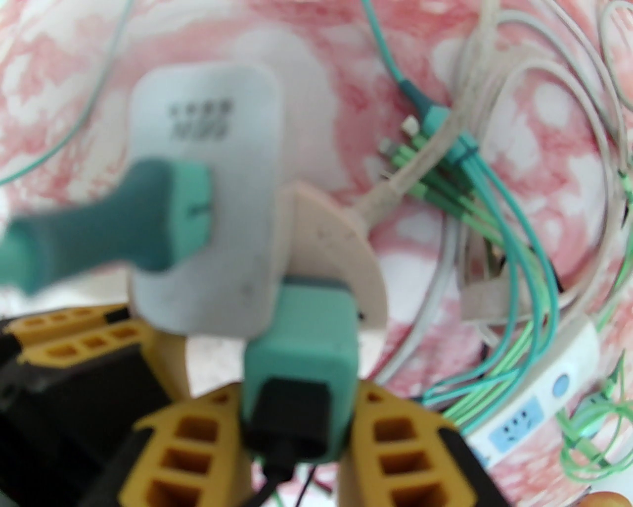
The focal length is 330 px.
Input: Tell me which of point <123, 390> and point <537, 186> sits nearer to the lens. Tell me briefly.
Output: It looks like point <123, 390> is nearer.
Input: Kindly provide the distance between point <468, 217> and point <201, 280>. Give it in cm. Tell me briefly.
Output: It comes to 10.9 cm.
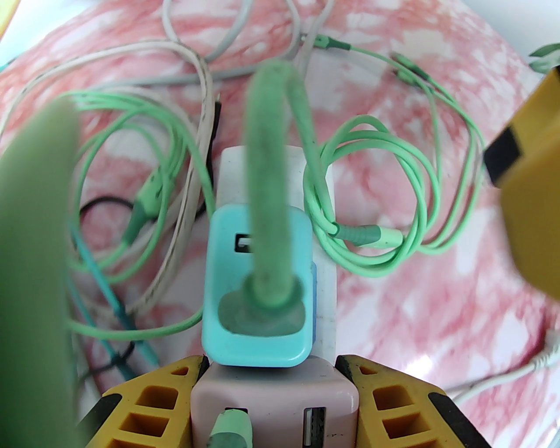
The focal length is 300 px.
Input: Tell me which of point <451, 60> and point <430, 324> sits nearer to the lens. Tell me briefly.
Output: It looks like point <430, 324> is nearer.
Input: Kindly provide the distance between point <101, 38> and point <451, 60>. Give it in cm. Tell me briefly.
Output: It comes to 33.6 cm.
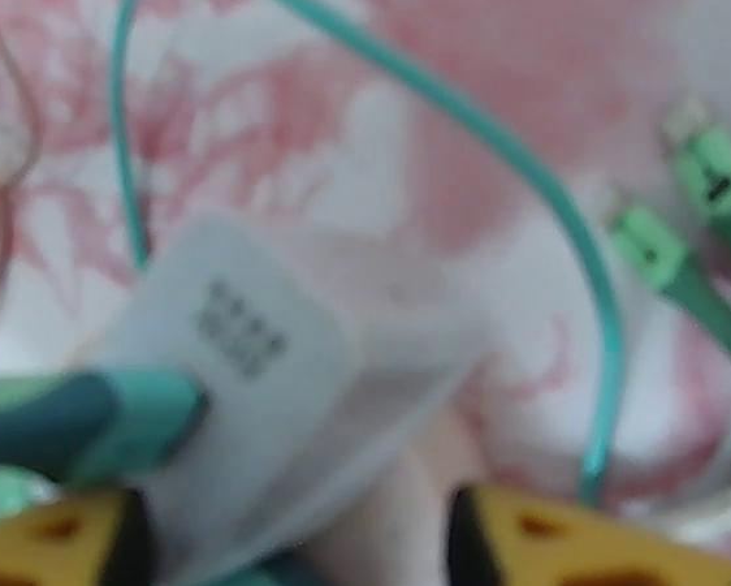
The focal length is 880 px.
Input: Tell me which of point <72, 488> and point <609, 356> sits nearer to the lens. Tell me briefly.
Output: It looks like point <72, 488> is nearer.
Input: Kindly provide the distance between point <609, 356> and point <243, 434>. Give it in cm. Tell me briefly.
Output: It comes to 7.9 cm.
